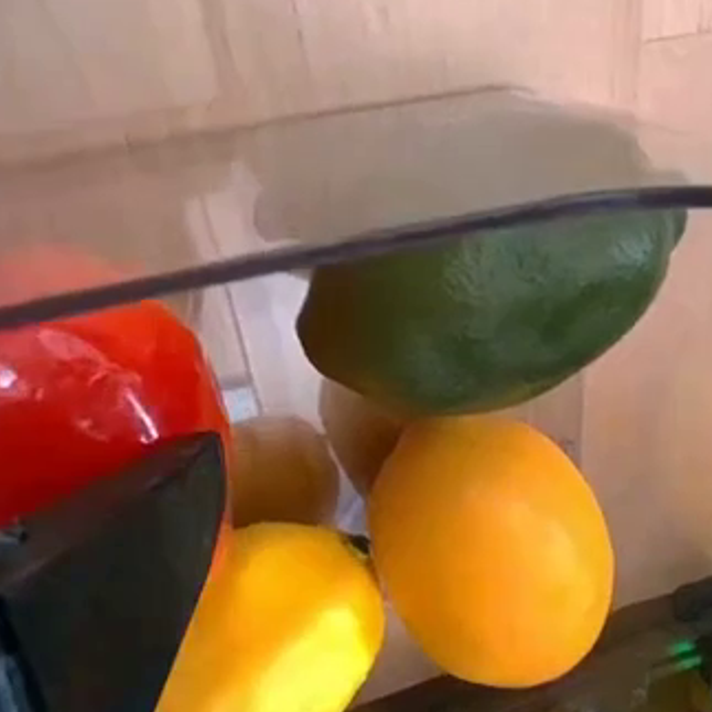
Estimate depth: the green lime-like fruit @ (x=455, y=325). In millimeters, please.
118 mm.
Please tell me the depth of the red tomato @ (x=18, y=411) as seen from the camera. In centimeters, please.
9.4 cm.
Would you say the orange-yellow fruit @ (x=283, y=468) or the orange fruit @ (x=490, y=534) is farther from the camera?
The orange-yellow fruit.
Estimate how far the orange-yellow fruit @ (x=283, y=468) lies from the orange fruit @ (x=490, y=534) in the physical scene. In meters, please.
0.061 m.
